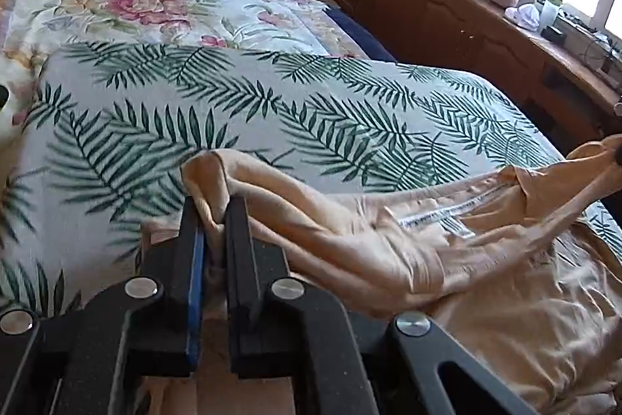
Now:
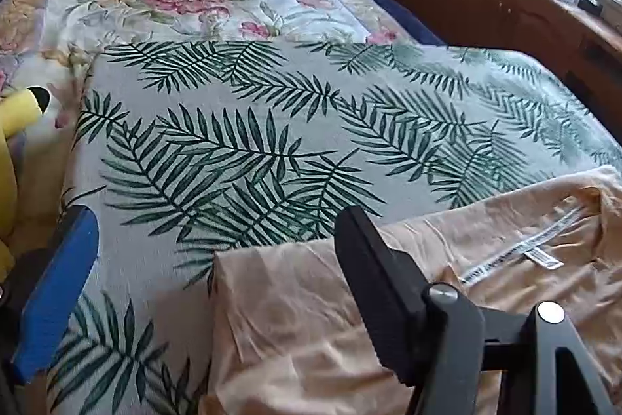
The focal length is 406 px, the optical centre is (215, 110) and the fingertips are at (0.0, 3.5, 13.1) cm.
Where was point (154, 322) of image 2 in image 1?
[82, 292]
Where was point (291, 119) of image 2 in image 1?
[230, 119]
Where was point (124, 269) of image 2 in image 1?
[59, 243]
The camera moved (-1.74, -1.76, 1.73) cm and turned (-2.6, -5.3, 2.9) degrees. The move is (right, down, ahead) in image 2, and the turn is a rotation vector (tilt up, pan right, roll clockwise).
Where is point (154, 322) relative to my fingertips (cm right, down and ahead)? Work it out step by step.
Same point in image 1: (82, 292)
Lens distortion: noticeable, but triangulation still works here
With the camera's turn undone = (82, 292) rotated by (2.6, 5.3, -2.9) degrees = (133, 271)
Disparity in y = 271 - 322 = -51 px
Pixels from centre = 271 - 110 = 161 px
Depth = (focal length × move down - pixels from centre × move ahead) / disparity = (406 × (-1.76) - 161 × 1.73) / (-51) = (-714.56 - 278.53) / (-51) = -993.09 / (-51) = 19.5 cm
Right of the camera ≈ -3.3 cm
Down from the camera ≈ 11.4 cm
From the fingertips = (right, down, depth) - fingertips = (-3.3, 11.4, 19.5) - (0.0, 3.5, 13.1) = (-3.3, 7.9, 6.4) cm
Would the fingertips close on that exact spot? no
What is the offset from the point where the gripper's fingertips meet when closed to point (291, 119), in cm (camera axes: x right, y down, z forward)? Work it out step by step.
Same point in image 1: (230, 119)
Lens distortion: small
With the camera's turn undone = (230, 119) rotated by (2.6, 5.3, -2.9) degrees = (268, 99)
Disparity in x = 268 - 291 = -23 px
Pixels from centre = 268 - 215 = 53 px
Depth = (focal length × move right - pixels from centre × move ahead) / disparity = (406 × (-1.74) - 53 × 1.73) / (-23) = (-706.44 - 91.69) / (-23) = -798.13 / (-23) = 34.7 cm
Right of the camera = (x - centre x) × depth / focal length = (291 - 215) × 34.7 / 406 = 6.5 cm
Down from the camera = (y - centre y) × depth / focal length = (119 - 110) × 34.7 / 406 = 0.8 cm
From the fingertips = (right, down, depth) - fingertips = (6.5, 0.8, 34.7) - (0.0, 3.5, 13.1) = (6.5, -2.7, 21.6) cm
Would the fingertips close on that exact spot? no
